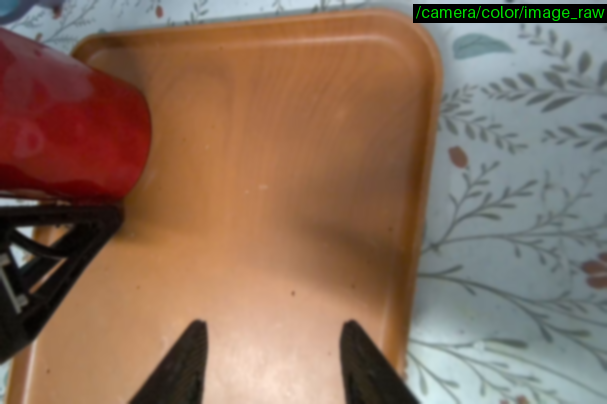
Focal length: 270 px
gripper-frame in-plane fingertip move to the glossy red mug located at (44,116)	11.2 centimetres to the left and 5.6 centimetres up
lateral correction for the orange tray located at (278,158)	0.4 centimetres to the right
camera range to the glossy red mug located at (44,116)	13.1 centimetres
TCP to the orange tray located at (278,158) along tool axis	7.8 centimetres
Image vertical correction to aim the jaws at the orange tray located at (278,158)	up
